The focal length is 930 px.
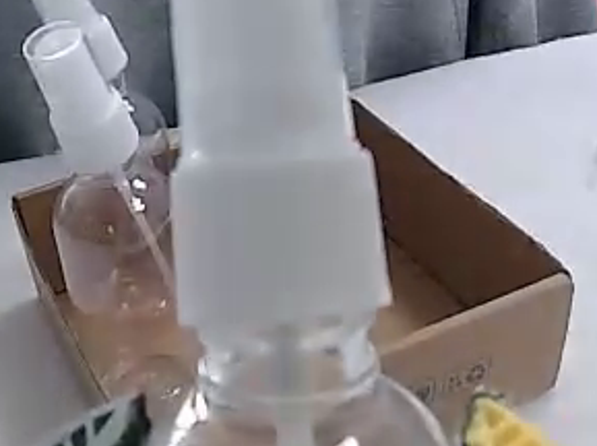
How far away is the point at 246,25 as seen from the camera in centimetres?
10.4

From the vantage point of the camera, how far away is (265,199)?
0.345ft

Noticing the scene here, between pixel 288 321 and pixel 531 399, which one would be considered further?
pixel 531 399

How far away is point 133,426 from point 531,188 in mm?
430

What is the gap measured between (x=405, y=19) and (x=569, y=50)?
0.364 ft

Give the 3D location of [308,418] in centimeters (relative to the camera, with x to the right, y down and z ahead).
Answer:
(0.1, 2.3, 10.9)

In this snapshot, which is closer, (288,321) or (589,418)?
(288,321)

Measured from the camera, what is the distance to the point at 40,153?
1.942 ft

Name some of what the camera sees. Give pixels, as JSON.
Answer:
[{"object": "cardboard box", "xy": [472, 298]}]

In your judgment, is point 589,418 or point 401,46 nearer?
point 589,418

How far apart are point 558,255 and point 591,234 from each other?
24 millimetres

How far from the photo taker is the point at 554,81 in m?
0.600

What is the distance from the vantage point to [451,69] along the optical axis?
24.59 inches

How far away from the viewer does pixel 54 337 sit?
0.436 meters

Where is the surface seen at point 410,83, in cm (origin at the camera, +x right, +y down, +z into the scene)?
(7.3, -9.1, 61.5)

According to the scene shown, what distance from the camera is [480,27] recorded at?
25.54 inches

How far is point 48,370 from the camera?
42.0 cm

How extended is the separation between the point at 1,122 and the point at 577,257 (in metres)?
0.350
